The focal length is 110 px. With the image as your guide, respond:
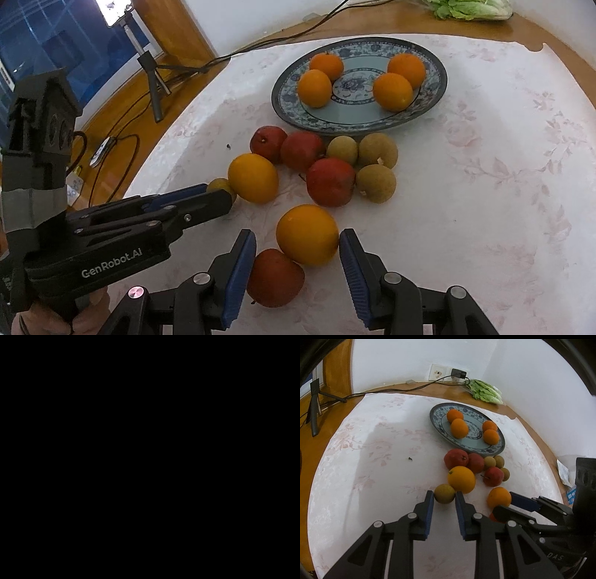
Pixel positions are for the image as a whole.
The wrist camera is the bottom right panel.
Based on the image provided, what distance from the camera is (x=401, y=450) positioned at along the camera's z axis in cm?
16.5

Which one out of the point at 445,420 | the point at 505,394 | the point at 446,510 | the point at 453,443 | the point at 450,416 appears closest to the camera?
the point at 446,510

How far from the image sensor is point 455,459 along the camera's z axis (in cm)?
14.8

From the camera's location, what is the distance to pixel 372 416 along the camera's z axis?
0.194 m

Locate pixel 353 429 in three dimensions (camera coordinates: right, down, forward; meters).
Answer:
(-0.175, -0.070, 0.161)

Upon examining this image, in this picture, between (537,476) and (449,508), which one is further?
(537,476)

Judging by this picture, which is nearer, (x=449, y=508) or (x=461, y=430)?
(x=449, y=508)

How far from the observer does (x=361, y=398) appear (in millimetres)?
238

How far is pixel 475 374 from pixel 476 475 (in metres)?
0.696

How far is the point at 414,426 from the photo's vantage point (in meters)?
0.204

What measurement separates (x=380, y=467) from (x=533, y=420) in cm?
75.0

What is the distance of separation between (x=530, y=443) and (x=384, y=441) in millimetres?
442

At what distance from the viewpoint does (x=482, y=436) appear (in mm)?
238

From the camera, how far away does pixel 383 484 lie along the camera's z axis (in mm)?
129

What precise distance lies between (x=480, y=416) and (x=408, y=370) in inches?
13.65

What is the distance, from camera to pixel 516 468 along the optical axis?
22.1 cm

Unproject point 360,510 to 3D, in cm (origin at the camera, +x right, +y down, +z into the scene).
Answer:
(-9.9, 5.4, 10.1)
